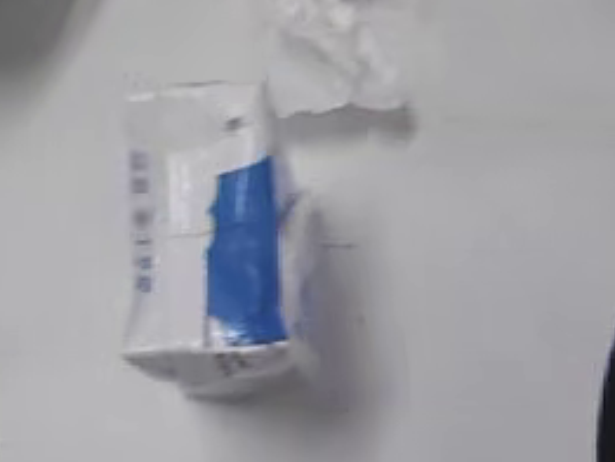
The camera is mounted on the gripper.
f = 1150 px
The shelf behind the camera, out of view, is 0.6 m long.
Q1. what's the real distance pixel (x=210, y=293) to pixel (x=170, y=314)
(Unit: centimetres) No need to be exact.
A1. That's roughly 1 centimetre.

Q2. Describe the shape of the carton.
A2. Rectangular and box-like

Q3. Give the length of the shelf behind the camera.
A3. 0.6 m

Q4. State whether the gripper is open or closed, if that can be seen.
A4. The photo doesn't show enough of the gripper to tell whether it is open or closed.

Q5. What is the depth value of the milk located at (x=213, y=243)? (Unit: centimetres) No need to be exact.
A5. Approximately 25 centimetres.

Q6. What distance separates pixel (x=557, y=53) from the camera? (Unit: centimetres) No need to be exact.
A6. The depth is 36 centimetres.

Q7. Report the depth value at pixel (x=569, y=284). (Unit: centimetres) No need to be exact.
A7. 34 centimetres or so.

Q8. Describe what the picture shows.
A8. A white carton with a blue patch sits on a pale surface, with a crumpled white piece of material near its top and dark shapes at the edges of the view.

